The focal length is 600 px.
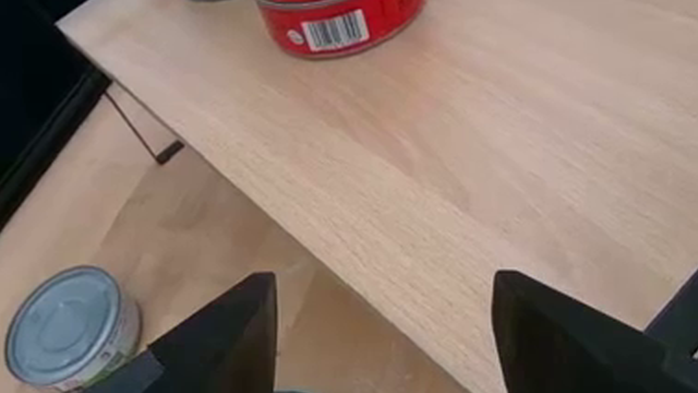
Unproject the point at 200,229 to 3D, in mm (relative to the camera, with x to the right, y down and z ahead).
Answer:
(-115, 26, 456)

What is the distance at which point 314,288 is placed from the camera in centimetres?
39.6

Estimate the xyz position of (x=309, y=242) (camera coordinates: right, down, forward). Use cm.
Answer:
(-1.6, 1.8, 23.1)

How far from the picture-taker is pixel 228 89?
0.302 metres

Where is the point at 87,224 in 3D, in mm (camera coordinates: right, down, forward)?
(-220, 23, 493)

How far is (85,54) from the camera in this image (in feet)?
1.203

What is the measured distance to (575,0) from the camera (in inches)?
10.58

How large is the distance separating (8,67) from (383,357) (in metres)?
1.526

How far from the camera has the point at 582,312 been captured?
0.284ft

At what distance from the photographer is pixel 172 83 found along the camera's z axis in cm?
31.9

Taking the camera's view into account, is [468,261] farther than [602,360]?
Yes

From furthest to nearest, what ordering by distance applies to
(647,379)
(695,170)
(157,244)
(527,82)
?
(157,244), (527,82), (695,170), (647,379)

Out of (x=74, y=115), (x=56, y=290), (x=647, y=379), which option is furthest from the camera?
(x=74, y=115)

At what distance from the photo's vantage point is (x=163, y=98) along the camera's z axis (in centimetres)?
31.3

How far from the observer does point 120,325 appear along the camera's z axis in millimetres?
389

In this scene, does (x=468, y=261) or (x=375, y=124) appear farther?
(x=375, y=124)

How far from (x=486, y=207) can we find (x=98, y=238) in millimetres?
365

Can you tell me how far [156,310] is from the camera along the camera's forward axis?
0.421 metres

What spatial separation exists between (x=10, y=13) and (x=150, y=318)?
4.973 feet

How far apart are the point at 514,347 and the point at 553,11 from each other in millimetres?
213

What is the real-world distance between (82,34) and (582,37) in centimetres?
30.1

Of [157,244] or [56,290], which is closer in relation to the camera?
[56,290]
